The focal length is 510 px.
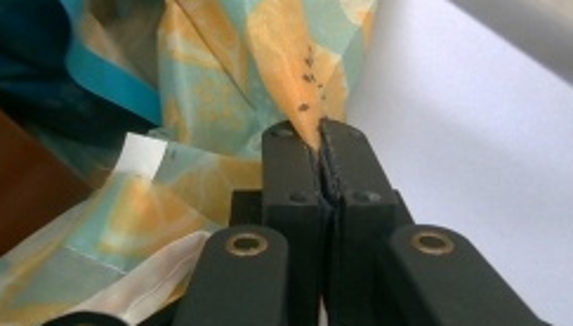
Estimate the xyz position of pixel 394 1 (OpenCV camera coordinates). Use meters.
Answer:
(0.032, -0.048, 0.151)

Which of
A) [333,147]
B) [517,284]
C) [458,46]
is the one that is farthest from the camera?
[458,46]

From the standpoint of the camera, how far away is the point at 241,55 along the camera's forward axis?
9.8 cm

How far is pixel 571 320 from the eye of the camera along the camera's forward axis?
4.46 inches

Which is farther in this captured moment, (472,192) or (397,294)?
(472,192)

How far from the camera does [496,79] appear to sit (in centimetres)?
13.6

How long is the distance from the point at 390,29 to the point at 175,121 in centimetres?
7.8

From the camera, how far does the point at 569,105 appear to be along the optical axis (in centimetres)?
12.9

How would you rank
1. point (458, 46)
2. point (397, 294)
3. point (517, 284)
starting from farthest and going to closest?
1. point (458, 46)
2. point (517, 284)
3. point (397, 294)

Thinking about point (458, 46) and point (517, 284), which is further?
point (458, 46)

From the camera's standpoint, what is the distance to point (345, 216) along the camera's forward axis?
7.7cm

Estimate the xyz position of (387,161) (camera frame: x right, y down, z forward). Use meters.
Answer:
(0.027, 0.000, 0.136)

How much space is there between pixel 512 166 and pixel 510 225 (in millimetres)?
15

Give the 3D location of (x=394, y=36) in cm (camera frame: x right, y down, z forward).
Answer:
(3.1, -3.7, 14.8)

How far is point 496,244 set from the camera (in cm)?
12.2

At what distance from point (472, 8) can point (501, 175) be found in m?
0.05

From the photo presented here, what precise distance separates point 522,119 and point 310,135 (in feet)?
0.21

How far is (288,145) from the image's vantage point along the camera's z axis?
0.10 metres

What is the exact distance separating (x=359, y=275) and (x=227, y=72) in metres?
0.05

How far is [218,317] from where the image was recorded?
5.8 centimetres

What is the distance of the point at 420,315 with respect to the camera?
0.06 metres

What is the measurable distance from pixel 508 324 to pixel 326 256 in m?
0.03
